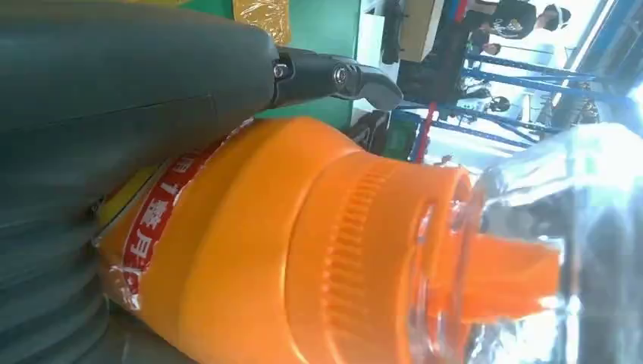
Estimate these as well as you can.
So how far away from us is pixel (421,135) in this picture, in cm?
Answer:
Roughly 217.9 cm.
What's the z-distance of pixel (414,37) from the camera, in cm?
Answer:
Roughly 94.8 cm.
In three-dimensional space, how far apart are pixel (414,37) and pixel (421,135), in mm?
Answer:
Roughly 1294 mm.
